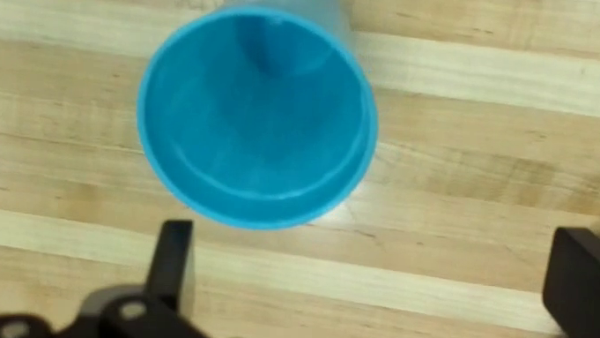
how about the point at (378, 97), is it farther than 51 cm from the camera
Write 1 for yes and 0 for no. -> 0
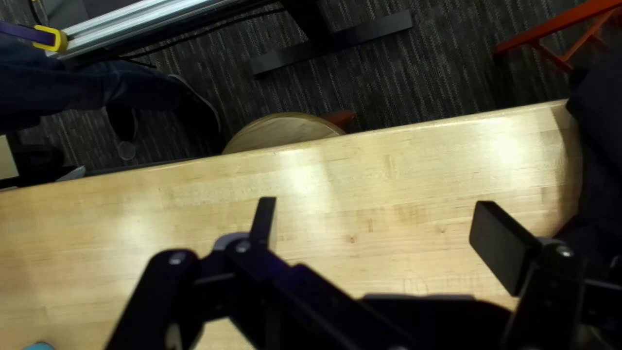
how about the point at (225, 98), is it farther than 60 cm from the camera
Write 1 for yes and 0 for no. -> 1
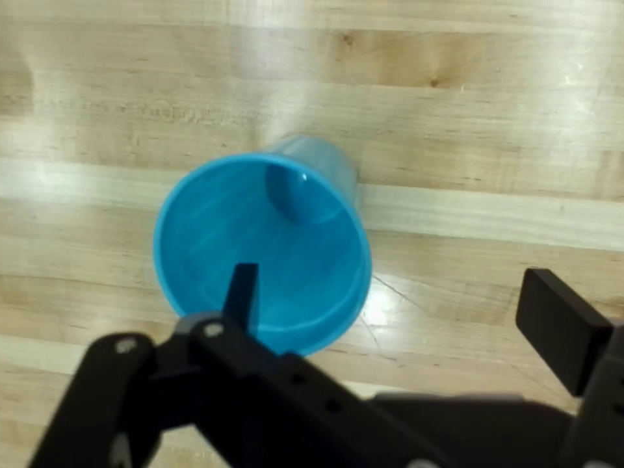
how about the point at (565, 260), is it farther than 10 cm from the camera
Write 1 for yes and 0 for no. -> 1
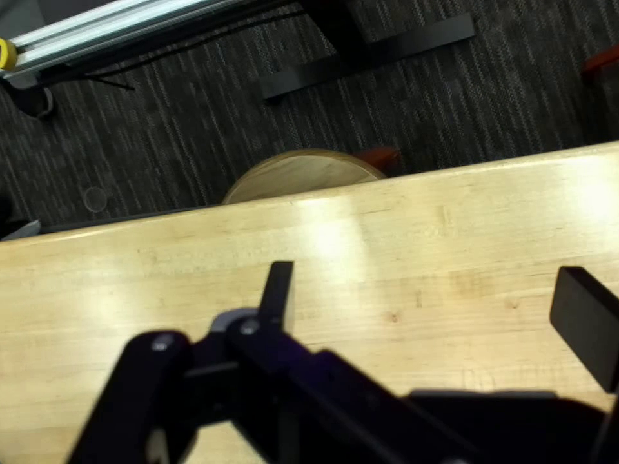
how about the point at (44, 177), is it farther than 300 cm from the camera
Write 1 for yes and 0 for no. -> 0
